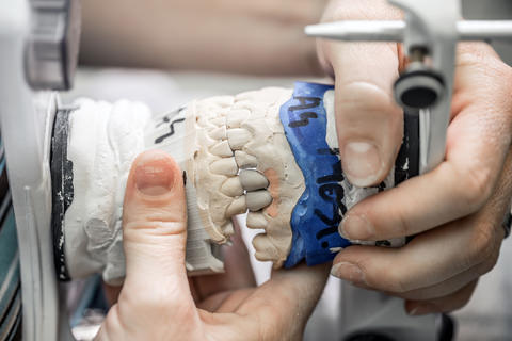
Going by longest dimension, the larger of the dental plaster cast at (x=216, y=176) and the row of plaster teeth at (x=250, y=169) is the dental plaster cast.
The actual length of the blue label on cast at (x=316, y=176) is close to 5.8 centimetres.
To fit around the dental plaster cast at (x=216, y=176), the fingers should spread 5.8 centimetres.
